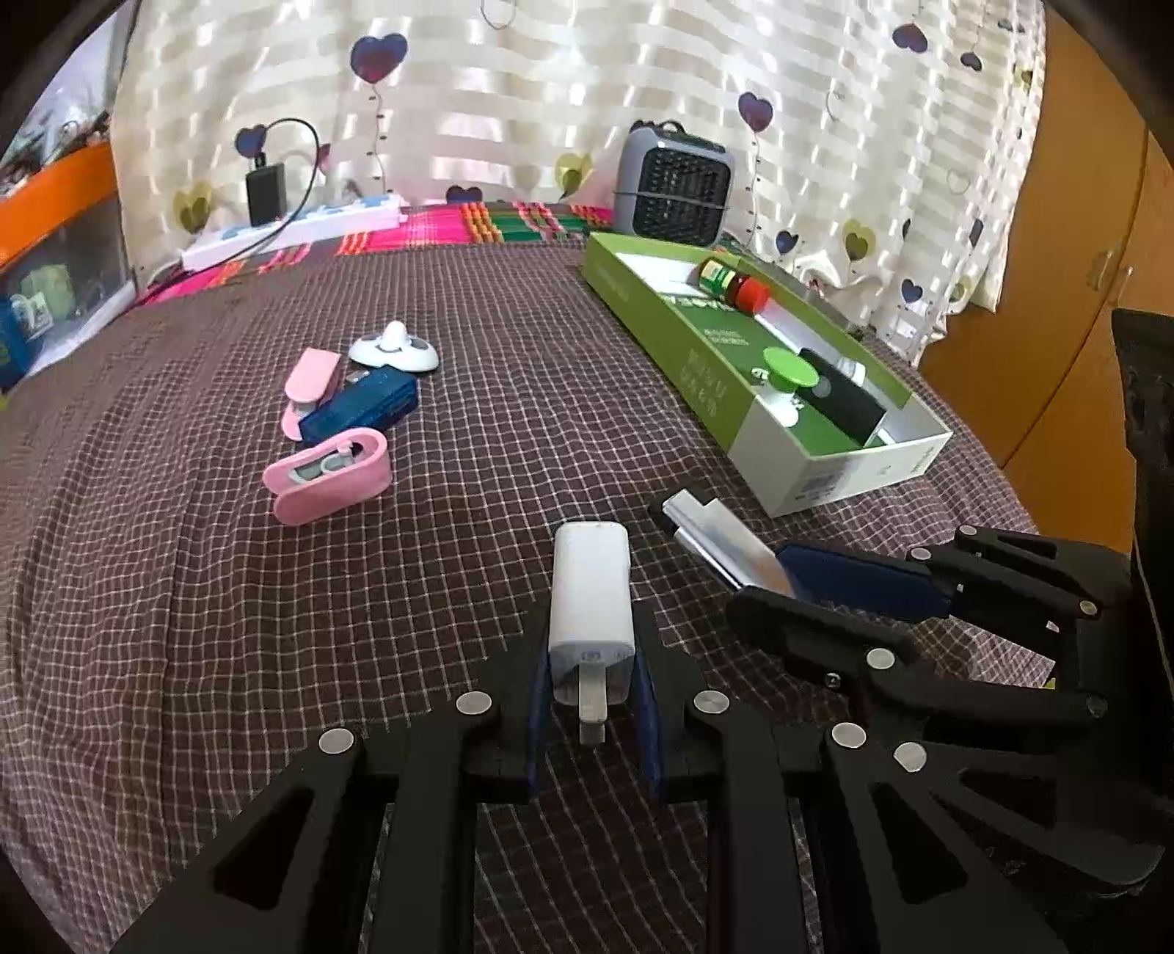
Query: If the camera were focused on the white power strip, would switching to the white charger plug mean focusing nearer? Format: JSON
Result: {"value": "yes"}
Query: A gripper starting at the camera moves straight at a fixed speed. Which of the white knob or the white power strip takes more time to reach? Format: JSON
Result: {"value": "the white power strip"}
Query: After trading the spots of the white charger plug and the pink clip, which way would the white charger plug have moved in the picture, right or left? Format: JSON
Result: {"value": "left"}
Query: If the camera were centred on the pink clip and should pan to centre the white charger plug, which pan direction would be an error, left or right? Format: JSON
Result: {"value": "left"}
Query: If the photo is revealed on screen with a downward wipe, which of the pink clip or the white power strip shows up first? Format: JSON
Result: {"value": "the white power strip"}
